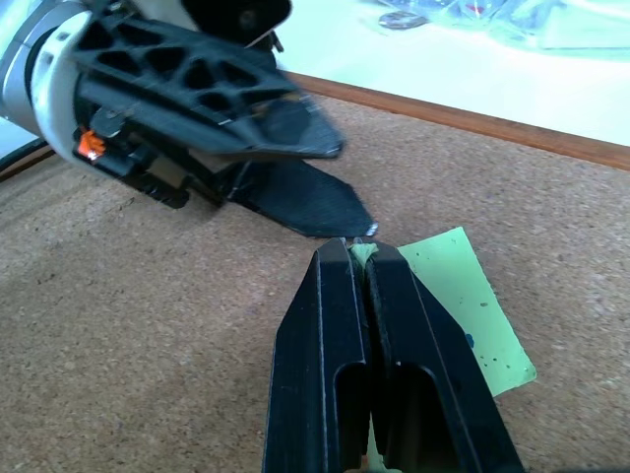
What's the depth of the spot at pixel <155, 340> in this frame in inches?
Its depth is about 5.7 in.
Next, the distance between the green note at <472, 315> and the spot at pixel <61, 183>. In inches, please.
Roughly 9.1 in.
Which has the larger depth value, the spot at pixel <397, 286> or the green note at <472, 315>?
It's the green note at <472, 315>.
Could you estimate how far the spot at pixel <611, 212> is from the camera in inches?
6.4 in from the camera.
Depth of the spot at pixel <61, 183> from the viewer in inches?
It's about 8.9 in away.
